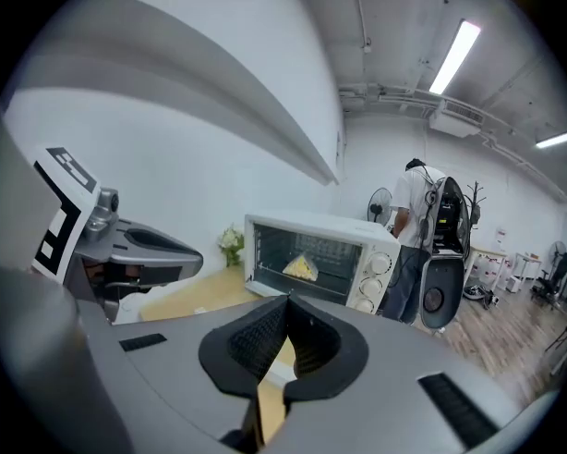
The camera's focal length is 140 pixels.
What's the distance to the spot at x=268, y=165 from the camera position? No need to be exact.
31 inches.
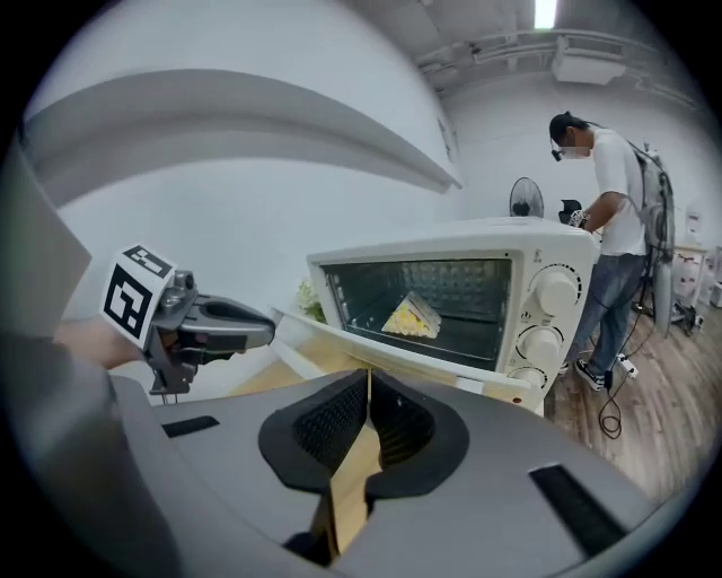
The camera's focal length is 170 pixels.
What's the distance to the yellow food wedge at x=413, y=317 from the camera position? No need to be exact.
11 inches.
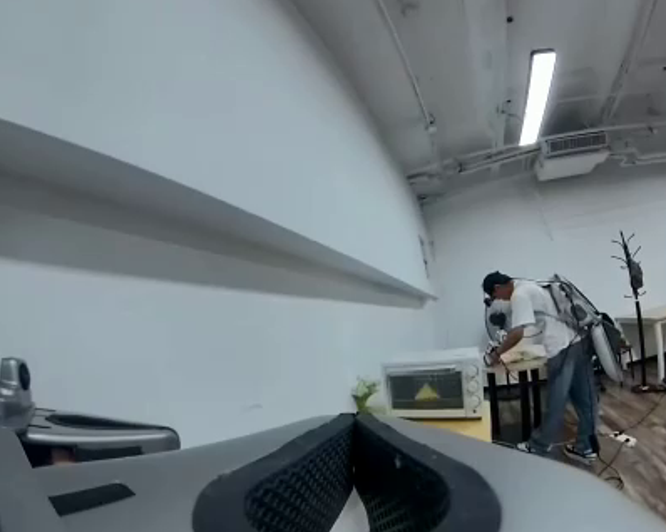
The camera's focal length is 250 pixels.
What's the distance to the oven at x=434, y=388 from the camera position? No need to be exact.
37 inches.
